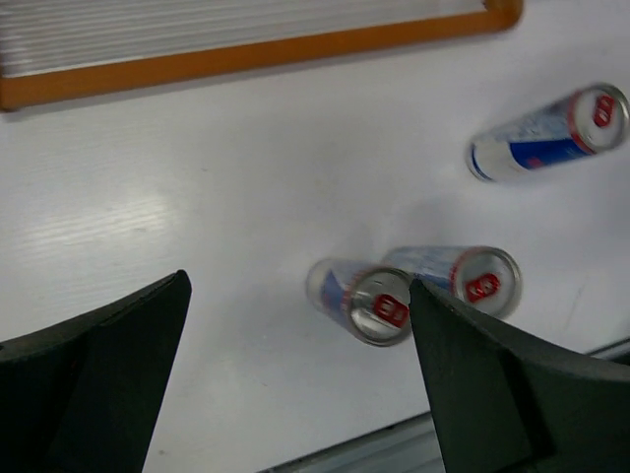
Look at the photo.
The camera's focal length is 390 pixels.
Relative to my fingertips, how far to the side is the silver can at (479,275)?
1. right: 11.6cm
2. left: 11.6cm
1
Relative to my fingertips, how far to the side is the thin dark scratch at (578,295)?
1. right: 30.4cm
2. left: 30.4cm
1
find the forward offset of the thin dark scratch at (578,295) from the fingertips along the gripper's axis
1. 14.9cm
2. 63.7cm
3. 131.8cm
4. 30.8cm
1
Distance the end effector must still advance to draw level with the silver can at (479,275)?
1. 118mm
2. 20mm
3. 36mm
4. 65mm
4
